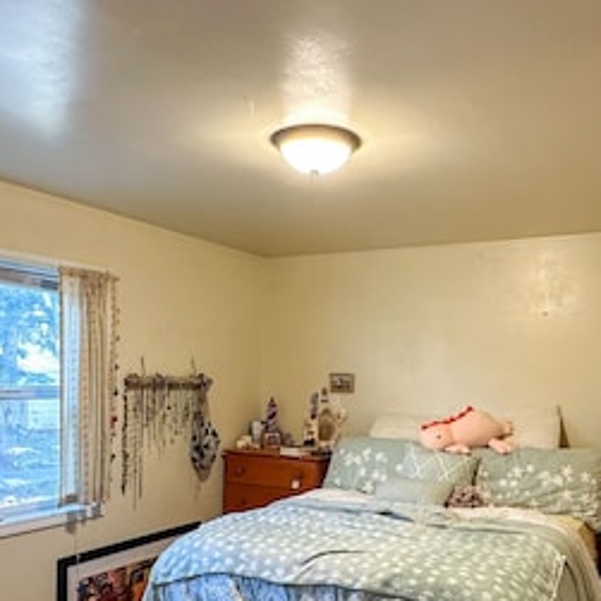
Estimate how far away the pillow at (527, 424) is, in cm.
381.1
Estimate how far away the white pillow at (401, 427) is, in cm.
422.5
